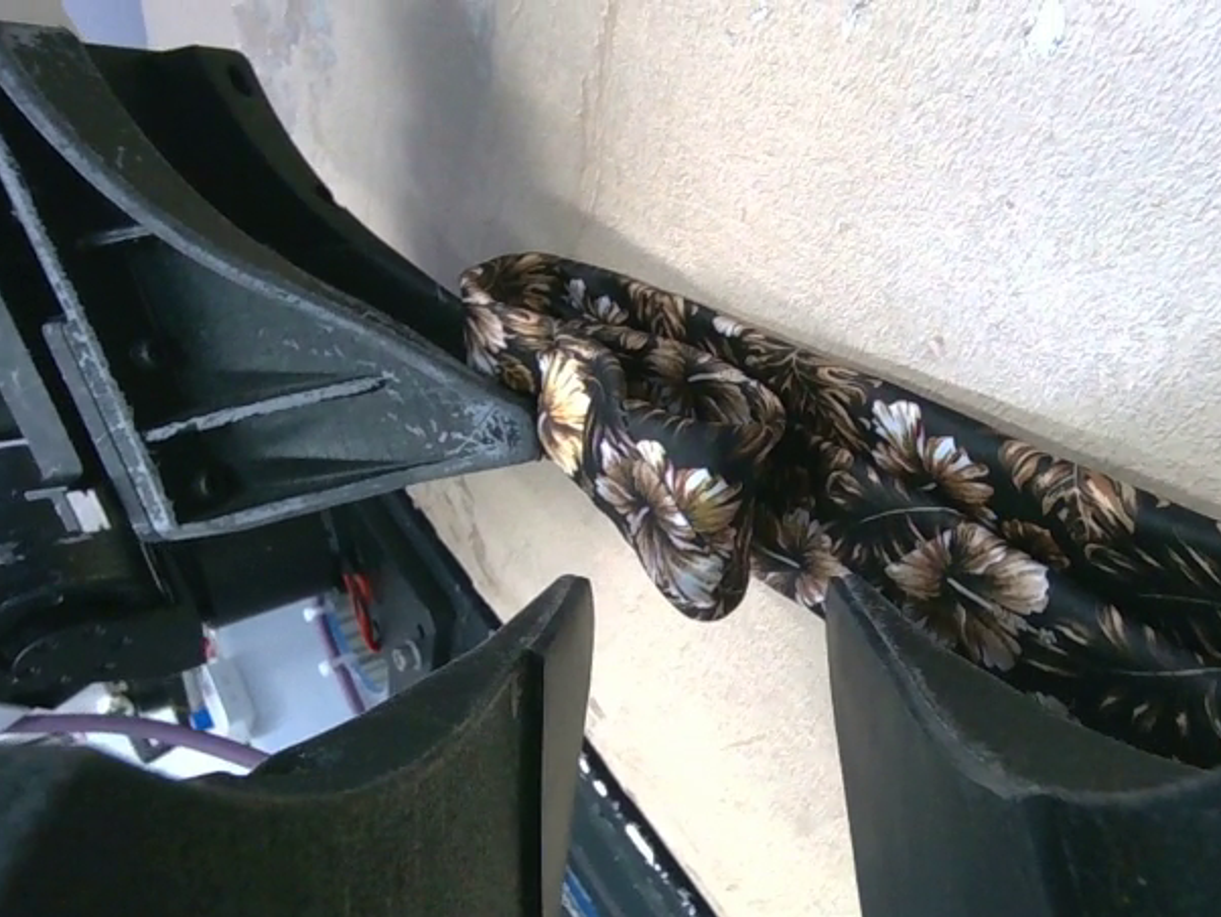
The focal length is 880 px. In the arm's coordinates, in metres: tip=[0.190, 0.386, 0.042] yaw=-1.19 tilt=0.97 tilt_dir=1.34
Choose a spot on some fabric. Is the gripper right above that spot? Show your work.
Fabric: pixel (769, 467)
Spot straight below the gripper: (721, 586)
Offset right in the image ≈ -0.008 m, ignoring height (the point only appears right of the landing spot because of the viewpoint)
Offset up in the image ≈ 0.015 m
Image right, in the arm's axes = (cos(yaw), sin(yaw)) = (cos(-1.19), sin(-1.19)) = (0.372, -0.928)
Image up, in the arm's axes = (-sin(yaw), cos(yaw)) = (0.928, 0.372)
Move = offset right × image right + offset up × image up = -0.008 × (0.372, -0.928) + 0.015 × (0.928, 0.372) = (0.011, 0.013) m
Target = tip + move = (0.190, 0.386) + (0.011, 0.013) = (0.201, 0.399) m
Length of the move = √(0.011² + 0.013²) = 0.017 m
Lined up (within 0.02 m)? 0.017 < 0.02, so yes
